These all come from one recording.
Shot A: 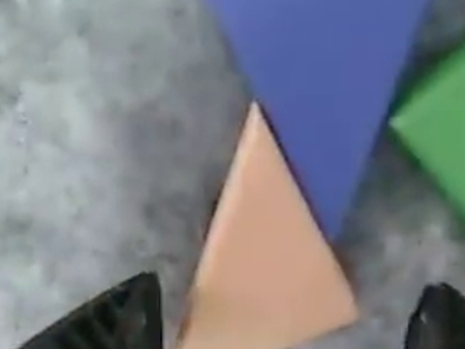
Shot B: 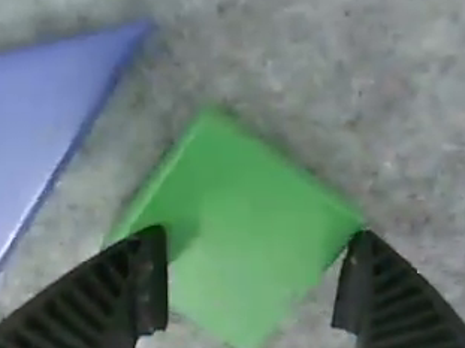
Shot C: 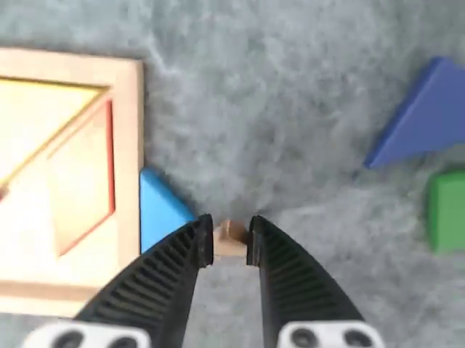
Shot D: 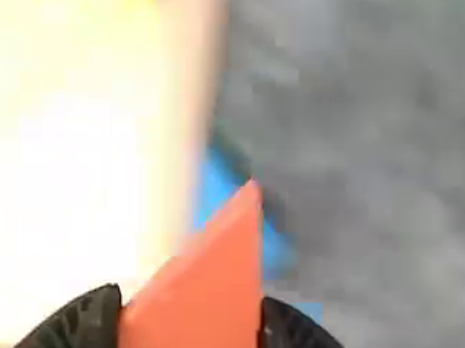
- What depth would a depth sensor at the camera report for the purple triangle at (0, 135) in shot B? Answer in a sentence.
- The distance between the lens and the purple triangle at (0, 135) in shot B is 12.0 cm.
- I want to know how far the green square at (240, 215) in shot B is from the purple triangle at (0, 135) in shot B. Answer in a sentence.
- The direct distance between the green square at (240, 215) in shot B and the purple triangle at (0, 135) in shot B works out to 4.6 cm.
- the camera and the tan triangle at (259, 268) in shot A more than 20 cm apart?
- No.
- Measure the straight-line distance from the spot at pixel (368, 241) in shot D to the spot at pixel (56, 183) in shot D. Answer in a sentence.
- The straight-line distance between the spot at pixel (368, 241) in shot D and the spot at pixel (56, 183) in shot D is 8.3 cm.
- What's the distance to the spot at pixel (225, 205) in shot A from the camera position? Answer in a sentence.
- The camera sees the spot at pixel (225, 205) in shot A at a depth of 12.1 cm.
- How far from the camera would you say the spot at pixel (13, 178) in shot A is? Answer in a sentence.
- Looking through the camera, the spot at pixel (13, 178) in shot A is about 12.6 cm away.
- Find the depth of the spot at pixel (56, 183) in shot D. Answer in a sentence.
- The z-distance from the camera to the spot at pixel (56, 183) in shot D is 16.6 cm.
